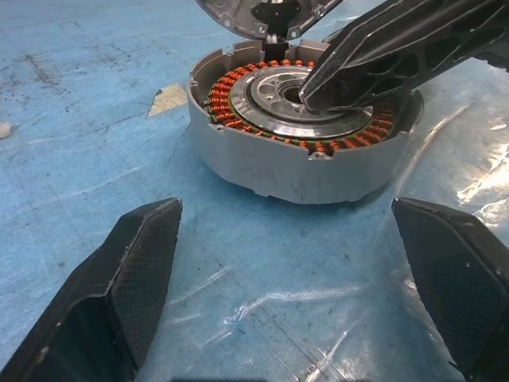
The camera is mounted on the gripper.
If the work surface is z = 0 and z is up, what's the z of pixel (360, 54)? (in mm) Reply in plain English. It's 51 mm up.
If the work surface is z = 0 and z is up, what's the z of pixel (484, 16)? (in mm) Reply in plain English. Its height is 64 mm.
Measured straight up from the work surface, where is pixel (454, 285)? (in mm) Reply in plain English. It's 27 mm up.
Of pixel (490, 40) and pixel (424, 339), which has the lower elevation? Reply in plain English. It's pixel (424, 339).
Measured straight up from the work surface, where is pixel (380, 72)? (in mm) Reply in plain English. Its height is 47 mm.
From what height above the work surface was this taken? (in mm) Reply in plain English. It's 92 mm up.
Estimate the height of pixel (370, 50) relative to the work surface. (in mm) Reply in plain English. It's 53 mm up.
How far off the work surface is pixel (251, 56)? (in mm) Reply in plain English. It's 26 mm up.
